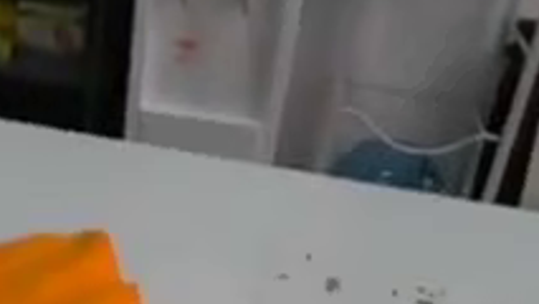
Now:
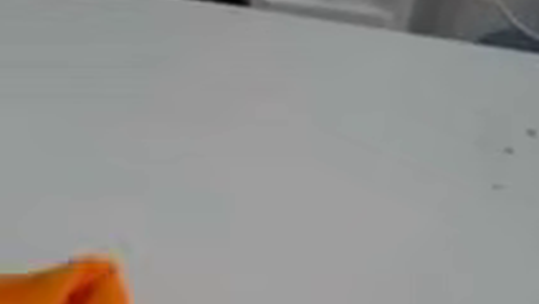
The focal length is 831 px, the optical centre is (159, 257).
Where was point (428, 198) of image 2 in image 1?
out of view
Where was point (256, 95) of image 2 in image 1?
[45, 219]
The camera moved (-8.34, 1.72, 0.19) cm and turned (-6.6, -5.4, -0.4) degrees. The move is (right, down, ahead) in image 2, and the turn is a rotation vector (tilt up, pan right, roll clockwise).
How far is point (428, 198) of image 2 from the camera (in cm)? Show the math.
Same point in image 1: out of view, so can't triangulate
Estimated depth: about 44.2 cm
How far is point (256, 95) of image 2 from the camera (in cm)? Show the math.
Same point in image 1: (45, 219)
Lens distortion: small
Corrected for the turn = (45, 219) rotated by (6.6, 5.4, 0.4) degrees = (124, 122)
Disparity in x = 124 - 256 = -132 px
Pixels from centre = 124 - 159 = -35 px
Depth = (focal length * move right - pixels from centre * move ahead) / disparity = (831 * (-8.34) - (-35) * 0.19) / (-132) = (-6930.54 - (-6.65)) / (-132) = -6923.89 / (-132) = 52.5 cm
